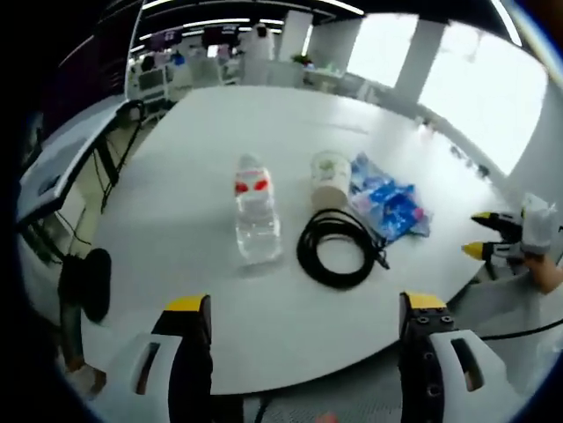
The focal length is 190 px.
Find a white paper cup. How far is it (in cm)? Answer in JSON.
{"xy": [329, 165], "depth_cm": 27.5}
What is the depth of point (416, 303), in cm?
8.1
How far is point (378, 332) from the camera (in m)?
0.180
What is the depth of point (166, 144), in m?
0.341
